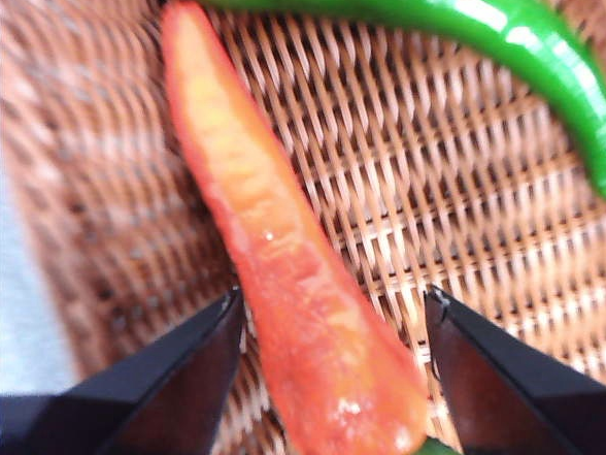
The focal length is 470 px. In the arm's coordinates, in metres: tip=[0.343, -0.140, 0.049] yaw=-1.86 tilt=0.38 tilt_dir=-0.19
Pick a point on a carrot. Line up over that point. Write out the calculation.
Carrot: pixel (275, 269)
Where the gripper would land: (335, 302)
Gap right in the picture ≈ -0.015 m
Gap up in the picture ≈ 0.010 m
Picture right, in the arm's axes = (cos(yaw), sin(yaw)) = (cos(-1.86), sin(-1.86)) = (-0.285, -0.958)
Picture up, in the arm's axes = (-sin(yaw), cos(yaw)) = (0.958, -0.285)
Move = gap right × picture right + gap up × picture up = -0.015 × (-0.285, -0.958) + 0.010 × (0.958, -0.285) = (0.014, 0.012) m
Target = tip + move = (0.343, -0.140) + (0.014, 0.012) = (0.357, -0.128) m
Distance to move = √(0.014² + 0.012²) = 0.018 m
Lined up before moving (within 0.02 m)? 0.018 < 0.02, so yes
